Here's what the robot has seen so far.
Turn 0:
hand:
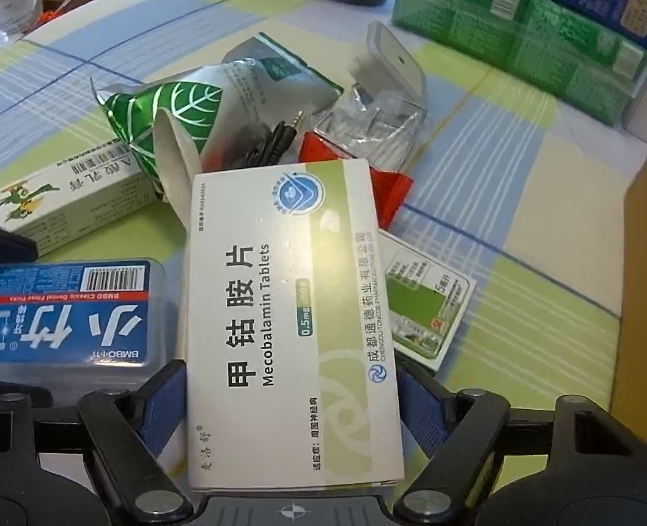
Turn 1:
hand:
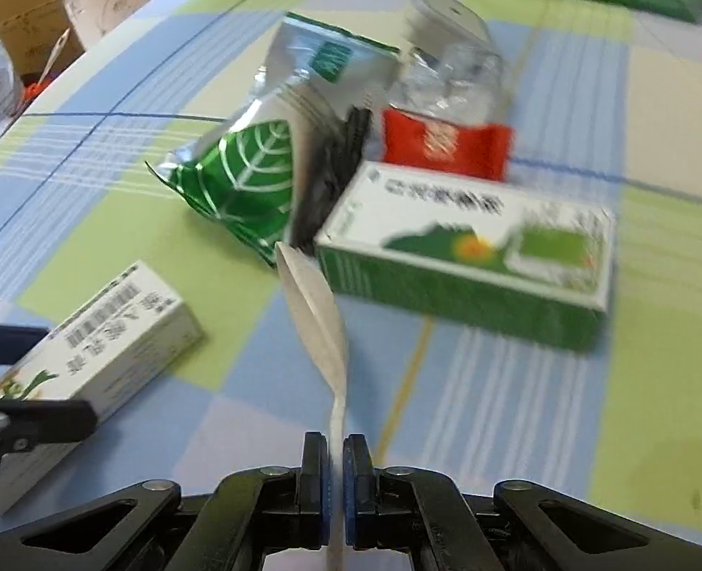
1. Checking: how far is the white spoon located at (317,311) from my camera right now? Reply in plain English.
From the lens, the white spoon located at (317,311) is about 14.6 centimeters away.
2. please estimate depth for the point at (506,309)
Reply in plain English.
The point at (506,309) lies at roughly 19.3 centimeters from the camera.
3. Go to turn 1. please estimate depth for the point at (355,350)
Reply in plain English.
Relative to the camera, the point at (355,350) sits at a depth of 21.0 centimeters.
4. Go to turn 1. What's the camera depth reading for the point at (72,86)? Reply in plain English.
By my estimate, the point at (72,86) is 42.0 centimeters from the camera.
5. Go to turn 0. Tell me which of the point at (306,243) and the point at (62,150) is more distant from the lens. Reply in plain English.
Depth comparison of the point at (306,243) and the point at (62,150): the farther is the point at (62,150).
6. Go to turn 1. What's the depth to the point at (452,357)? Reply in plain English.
The camera's distance to the point at (452,357) comes out to 20.2 centimeters.
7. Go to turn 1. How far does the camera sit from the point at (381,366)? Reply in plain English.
The z-distance from the camera to the point at (381,366) is 20.3 centimeters.
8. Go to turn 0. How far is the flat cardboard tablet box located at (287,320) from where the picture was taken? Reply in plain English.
Along the camera's viewing axis, the flat cardboard tablet box located at (287,320) is 15.1 centimeters out.
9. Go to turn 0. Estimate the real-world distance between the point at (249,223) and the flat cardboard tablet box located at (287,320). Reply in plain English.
Between the point at (249,223) and the flat cardboard tablet box located at (287,320), the distance is 4.0 centimeters.
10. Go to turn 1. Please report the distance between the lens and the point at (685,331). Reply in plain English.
The point at (685,331) lies at roughly 19.2 centimeters from the camera.
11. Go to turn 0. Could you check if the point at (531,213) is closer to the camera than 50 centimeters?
yes
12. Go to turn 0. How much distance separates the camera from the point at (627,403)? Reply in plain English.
Looking through the camera, the point at (627,403) is about 18.0 centimeters away.
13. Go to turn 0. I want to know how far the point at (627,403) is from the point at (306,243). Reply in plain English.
Taking depth into account, the point at (627,403) and the point at (306,243) are 17.2 centimeters apart.
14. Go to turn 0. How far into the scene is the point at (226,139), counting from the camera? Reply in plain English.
In camera coordinates, the point at (226,139) has a depth of 23.2 centimeters.
